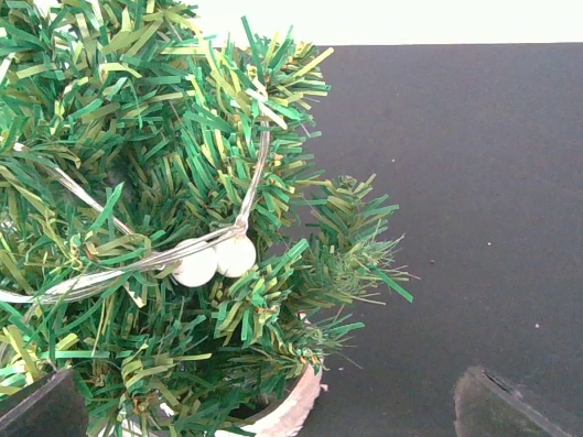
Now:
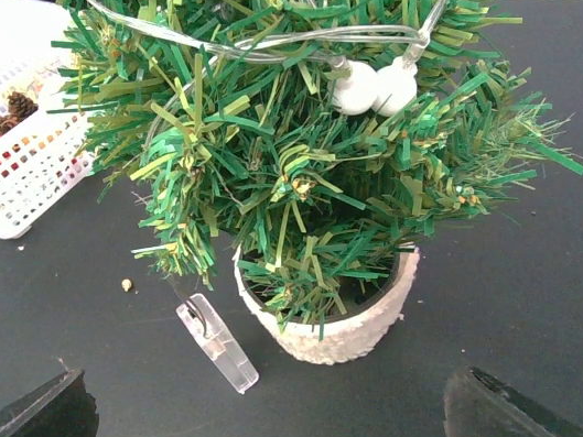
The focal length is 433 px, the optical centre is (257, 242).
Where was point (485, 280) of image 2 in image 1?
[397, 335]
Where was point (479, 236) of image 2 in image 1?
[387, 291]
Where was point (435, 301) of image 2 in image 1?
[355, 364]
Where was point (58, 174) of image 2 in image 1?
out of view
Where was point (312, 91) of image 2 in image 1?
[139, 305]
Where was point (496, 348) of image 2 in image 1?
[414, 404]
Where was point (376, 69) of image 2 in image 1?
[212, 245]
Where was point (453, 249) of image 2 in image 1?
[365, 308]
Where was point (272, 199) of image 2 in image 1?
[116, 416]
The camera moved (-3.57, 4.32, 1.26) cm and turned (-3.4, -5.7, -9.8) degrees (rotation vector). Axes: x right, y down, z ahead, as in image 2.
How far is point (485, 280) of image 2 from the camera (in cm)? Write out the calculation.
Match in image 1: (397, 335)
Lens distortion: small
With the camera's turn undone = (397, 335) rotated by (3.4, 5.7, 9.8) degrees = (428, 338)
Shift in y = 338 - 280 = 58 px
Pixels from centre = 338 - 242 = 96 px
Depth = (focal length × move down - pixels from centre × move ahead) / shift = (433 × 4.32 - 96 × 1.26) / 58 = (1870.56 - 120.96) / 58 = 1749.6 / 58 = 30.2 cm
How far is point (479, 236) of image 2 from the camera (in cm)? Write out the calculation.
Match in image 1: (387, 291)
Lens distortion: small
With the camera's turn undone = (387, 291) rotated by (3.4, 5.7, 9.8) degrees = (426, 292)
Shift in y = 292 - 236 = 56 px
Pixels from centre = 292 - 242 = 50 px
Depth = (focal length × move down - pixels from centre × move ahead) / shift = (433 × 4.32 - 50 × 1.26) / 56 = (1870.56 - 63) / 56 = 1807.56 / 56 = 32.3 cm
